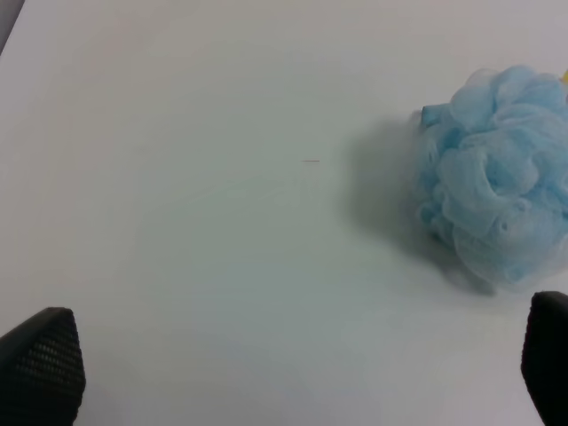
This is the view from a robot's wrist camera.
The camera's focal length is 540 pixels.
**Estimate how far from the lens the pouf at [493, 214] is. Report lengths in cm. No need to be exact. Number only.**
33

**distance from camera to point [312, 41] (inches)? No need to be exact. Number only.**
21

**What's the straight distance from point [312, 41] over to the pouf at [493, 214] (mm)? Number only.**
284

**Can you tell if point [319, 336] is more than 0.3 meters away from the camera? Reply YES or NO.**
YES

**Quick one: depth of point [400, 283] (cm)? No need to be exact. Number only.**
40

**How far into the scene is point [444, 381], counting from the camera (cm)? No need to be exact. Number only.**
36

